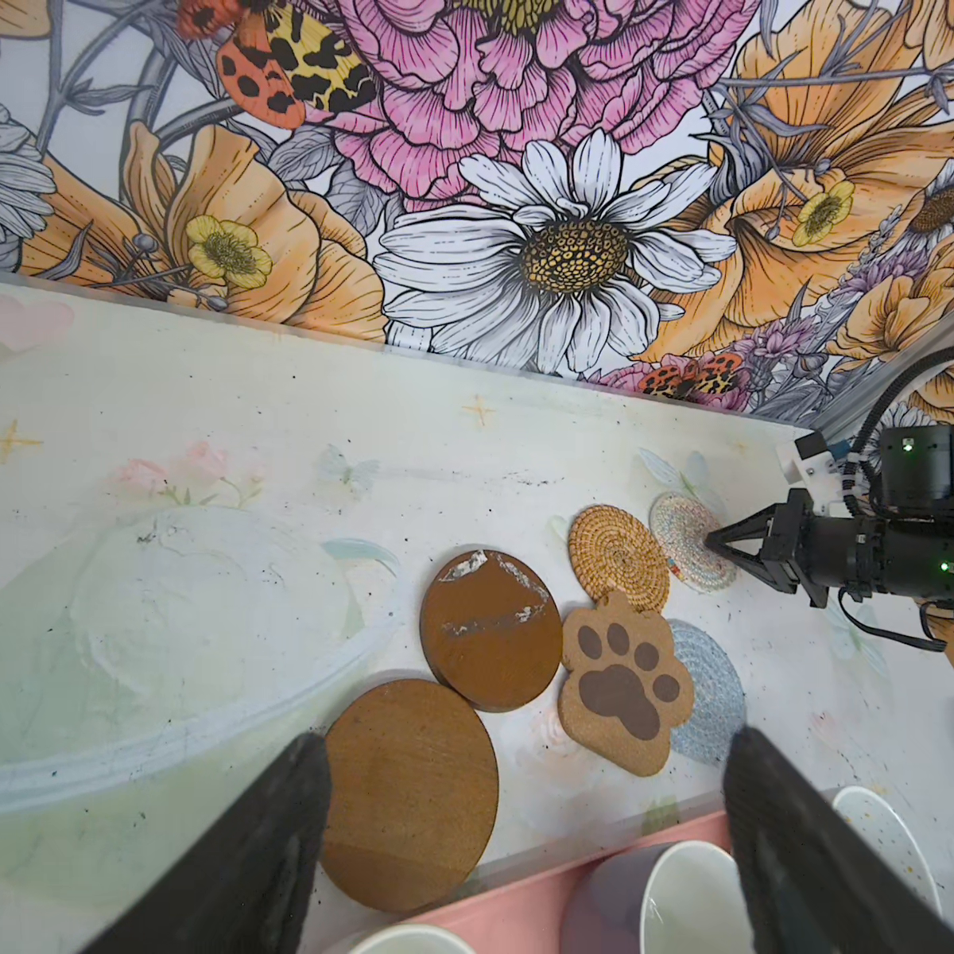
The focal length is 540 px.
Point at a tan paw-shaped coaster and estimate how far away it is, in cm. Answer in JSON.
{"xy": [626, 693], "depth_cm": 41.2}
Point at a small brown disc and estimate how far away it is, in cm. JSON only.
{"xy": [489, 621], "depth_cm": 39.0}
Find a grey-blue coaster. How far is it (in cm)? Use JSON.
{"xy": [701, 737], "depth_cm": 43.0}
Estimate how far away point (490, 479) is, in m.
0.477
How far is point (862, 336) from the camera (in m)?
0.713
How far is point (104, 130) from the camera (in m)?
0.337
